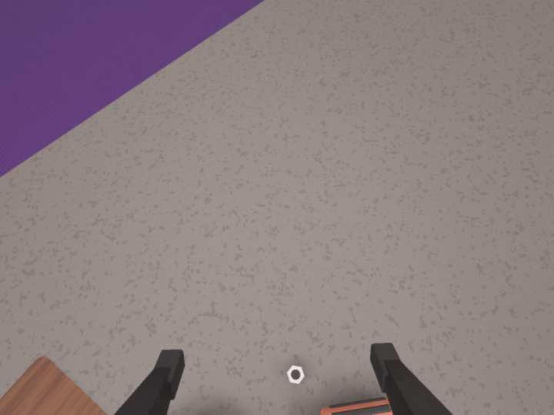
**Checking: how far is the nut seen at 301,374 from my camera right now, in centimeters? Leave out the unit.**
37.3

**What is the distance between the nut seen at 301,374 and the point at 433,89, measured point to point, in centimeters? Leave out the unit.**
46.8

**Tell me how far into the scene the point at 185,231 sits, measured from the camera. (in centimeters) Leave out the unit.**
46.6

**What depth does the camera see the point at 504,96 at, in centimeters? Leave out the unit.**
55.0

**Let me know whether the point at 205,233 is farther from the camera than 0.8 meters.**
No

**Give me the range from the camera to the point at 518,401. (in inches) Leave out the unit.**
14.2

